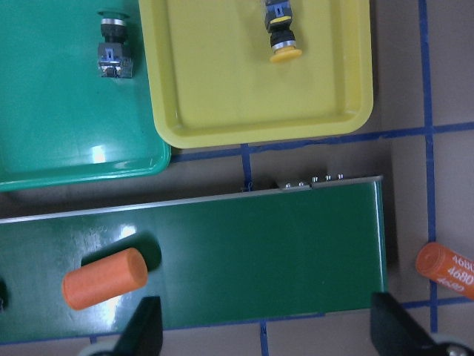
Input: Along the gripper's axis, how far is the orange cylinder at (119, 274) ahead of the jaws, in cm? Reply in plain English.
Output: Close to 21.5 cm.
Input: Tell me if the orange cylinder at (119, 274) is further right than the fingers. (yes/no)
Output: no
